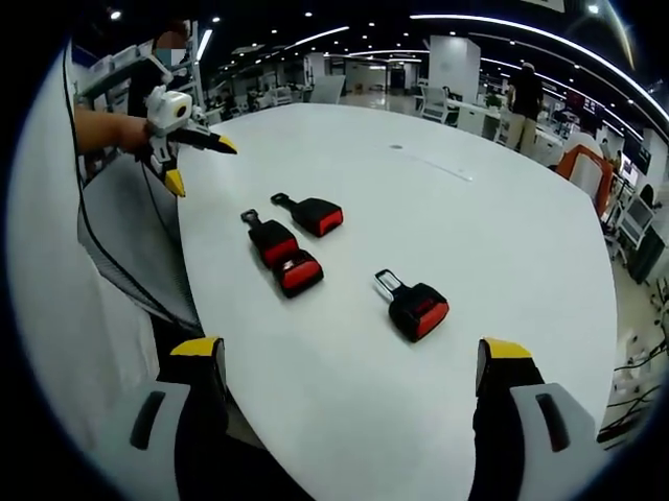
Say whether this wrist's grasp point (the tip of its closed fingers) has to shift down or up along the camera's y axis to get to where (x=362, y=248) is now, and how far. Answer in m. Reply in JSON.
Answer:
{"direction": "up", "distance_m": 0.063}

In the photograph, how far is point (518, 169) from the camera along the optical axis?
2.152 ft

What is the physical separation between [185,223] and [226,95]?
5221mm

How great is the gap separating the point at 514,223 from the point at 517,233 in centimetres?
3.7

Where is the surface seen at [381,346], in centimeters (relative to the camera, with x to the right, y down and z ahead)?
(4.1, 9.8, 20.9)

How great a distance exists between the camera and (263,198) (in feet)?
1.386

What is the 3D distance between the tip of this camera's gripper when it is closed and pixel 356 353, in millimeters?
89

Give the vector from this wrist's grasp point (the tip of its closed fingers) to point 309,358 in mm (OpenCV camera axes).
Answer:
(-34, 46, 74)

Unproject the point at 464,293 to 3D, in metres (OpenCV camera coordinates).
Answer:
(0.160, 0.057, 0.251)

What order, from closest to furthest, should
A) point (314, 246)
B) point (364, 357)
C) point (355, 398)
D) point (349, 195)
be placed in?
point (355, 398) → point (364, 357) → point (314, 246) → point (349, 195)

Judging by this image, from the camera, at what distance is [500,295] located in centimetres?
24.4

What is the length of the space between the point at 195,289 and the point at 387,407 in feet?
0.908

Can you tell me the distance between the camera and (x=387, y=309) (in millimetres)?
242

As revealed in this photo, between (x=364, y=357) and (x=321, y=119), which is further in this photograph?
(x=321, y=119)

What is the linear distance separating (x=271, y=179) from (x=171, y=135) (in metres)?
0.259

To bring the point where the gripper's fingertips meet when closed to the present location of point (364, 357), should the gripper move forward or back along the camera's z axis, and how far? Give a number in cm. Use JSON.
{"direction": "forward", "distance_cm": 7.5}

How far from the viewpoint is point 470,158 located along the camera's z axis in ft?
2.105

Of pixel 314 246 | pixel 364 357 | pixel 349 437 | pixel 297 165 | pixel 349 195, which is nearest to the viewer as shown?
pixel 349 437

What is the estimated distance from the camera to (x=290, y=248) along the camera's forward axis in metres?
0.281

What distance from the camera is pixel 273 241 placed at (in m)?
0.281

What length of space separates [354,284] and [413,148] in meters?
0.578

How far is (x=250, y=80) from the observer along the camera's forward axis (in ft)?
12.082

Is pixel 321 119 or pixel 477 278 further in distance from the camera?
pixel 321 119

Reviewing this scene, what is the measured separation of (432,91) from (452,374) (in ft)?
11.910

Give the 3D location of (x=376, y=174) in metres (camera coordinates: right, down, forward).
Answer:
(0.085, -0.177, 0.495)

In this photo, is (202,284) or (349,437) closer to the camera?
(349,437)

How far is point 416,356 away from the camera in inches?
7.77
